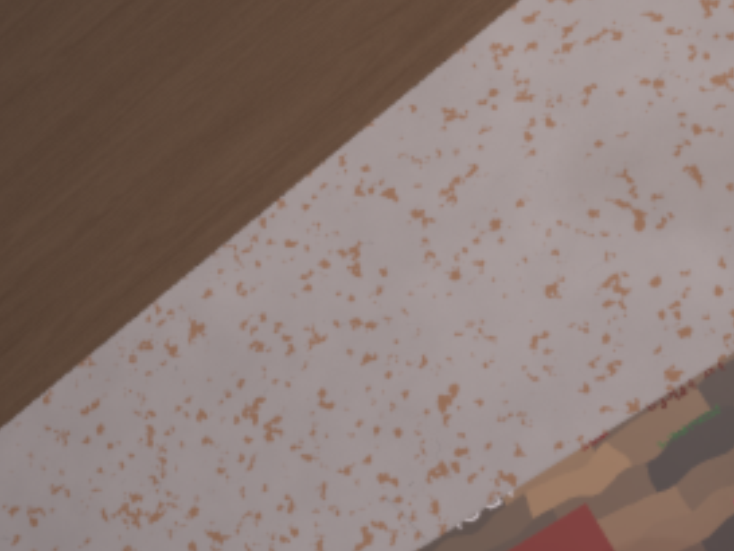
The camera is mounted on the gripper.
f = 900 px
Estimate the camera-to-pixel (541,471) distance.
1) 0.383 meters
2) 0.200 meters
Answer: 1) 0.383 meters
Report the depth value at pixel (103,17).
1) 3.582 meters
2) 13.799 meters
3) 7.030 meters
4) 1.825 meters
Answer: 4) 1.825 meters
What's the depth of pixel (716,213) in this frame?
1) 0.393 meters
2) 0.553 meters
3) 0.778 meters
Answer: 1) 0.393 meters
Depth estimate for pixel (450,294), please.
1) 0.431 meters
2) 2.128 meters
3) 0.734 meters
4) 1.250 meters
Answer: 1) 0.431 meters
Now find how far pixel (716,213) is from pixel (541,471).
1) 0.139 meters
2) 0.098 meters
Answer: 1) 0.139 meters
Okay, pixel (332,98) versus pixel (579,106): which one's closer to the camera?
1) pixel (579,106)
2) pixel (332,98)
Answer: 1) pixel (579,106)
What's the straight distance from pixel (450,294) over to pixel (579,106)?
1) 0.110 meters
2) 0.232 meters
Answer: 1) 0.110 meters
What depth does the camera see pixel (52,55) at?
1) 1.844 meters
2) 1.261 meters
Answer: 1) 1.844 meters
